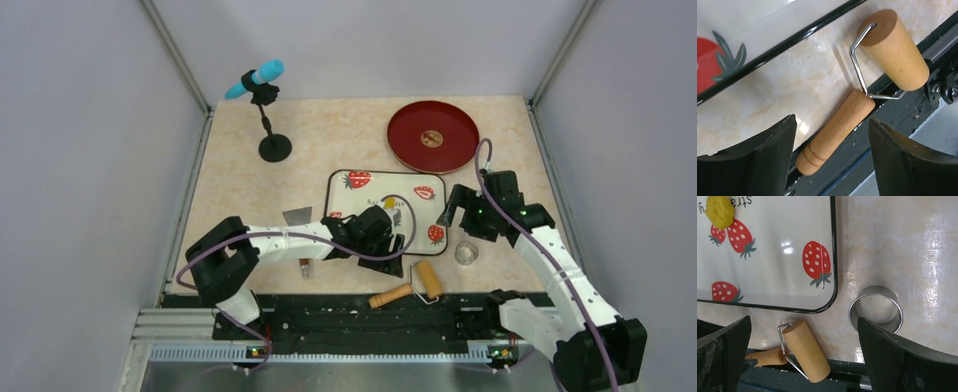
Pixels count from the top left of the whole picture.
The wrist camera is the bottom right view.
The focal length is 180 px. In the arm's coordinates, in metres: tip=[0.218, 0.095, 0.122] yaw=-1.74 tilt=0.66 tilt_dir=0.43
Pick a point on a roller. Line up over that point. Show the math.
Roller: pixel (805, 351)
Spot straight below the gripper: (835, 287)
Offset right in the picture ~ -0.033 m
Offset up in the picture ~ -0.097 m
Picture right, in the arm's axes = (cos(yaw), sin(yaw)) = (cos(-1.74), sin(-1.74)) = (-0.168, -0.986)
Picture up, in the arm's axes = (-sin(yaw), cos(yaw)) = (0.986, -0.168)
Move = offset right * picture right + offset up * picture up = -0.033 * (-0.168, -0.986) + (-0.097) * (0.986, -0.168) = (-0.090, 0.049) m
Target = tip + move = (0.218, 0.095) + (-0.090, 0.049) = (0.128, 0.144) m
Distance to move = sqrt((-0.090)**2 + 0.049**2) = 0.102 m
Lined up before the move (within 0.02 m)? 0.102 >= 0.02, so no
